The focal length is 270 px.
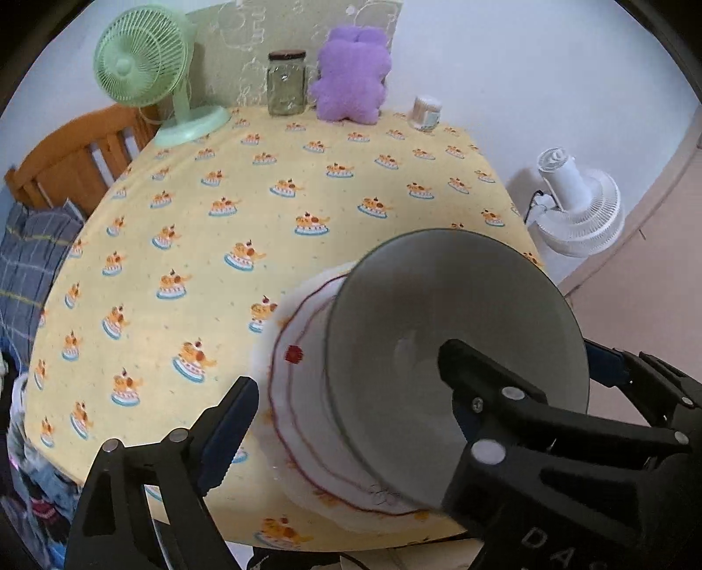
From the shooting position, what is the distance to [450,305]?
0.135 meters

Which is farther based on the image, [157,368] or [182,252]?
[182,252]

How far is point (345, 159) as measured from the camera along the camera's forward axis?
0.359 m

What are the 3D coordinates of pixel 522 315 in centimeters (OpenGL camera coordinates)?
(9.1, -0.5, -12.5)

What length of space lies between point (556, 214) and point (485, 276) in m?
0.634

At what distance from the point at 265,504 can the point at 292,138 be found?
0.485 m

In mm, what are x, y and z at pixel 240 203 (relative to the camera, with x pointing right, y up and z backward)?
(-139, 126, -293)

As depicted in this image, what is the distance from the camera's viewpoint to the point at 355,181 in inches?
13.18

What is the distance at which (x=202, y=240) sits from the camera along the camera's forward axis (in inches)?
10.30

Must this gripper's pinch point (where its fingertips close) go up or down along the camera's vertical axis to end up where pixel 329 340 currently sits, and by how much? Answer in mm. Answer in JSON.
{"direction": "up", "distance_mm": 23}

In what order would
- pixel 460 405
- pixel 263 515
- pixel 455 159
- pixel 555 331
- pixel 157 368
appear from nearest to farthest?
pixel 460 405 → pixel 555 331 → pixel 263 515 → pixel 157 368 → pixel 455 159

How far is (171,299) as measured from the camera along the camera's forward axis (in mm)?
224

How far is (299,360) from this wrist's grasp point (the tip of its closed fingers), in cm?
5.3

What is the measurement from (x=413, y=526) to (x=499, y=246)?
178 mm

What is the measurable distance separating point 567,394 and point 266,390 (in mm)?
173

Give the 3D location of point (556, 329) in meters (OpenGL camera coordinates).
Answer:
(0.105, -0.012, -0.110)

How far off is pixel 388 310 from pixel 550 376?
0.091m

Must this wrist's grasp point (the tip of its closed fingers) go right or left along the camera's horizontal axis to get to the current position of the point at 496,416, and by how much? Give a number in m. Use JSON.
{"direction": "right", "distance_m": 0.038}

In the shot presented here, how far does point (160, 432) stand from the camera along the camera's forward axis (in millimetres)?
166

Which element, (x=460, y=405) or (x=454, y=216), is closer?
(x=460, y=405)

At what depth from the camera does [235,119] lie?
41.1 cm

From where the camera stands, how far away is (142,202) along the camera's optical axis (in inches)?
11.13

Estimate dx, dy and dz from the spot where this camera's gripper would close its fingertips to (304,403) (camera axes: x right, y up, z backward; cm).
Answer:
(-3.0, -2.5, -2.6)

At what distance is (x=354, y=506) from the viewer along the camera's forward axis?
0.422 feet

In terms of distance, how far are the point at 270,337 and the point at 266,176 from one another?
0.251m

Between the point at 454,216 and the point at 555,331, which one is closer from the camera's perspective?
the point at 555,331

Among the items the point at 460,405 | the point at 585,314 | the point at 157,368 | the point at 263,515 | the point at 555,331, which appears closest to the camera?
the point at 460,405
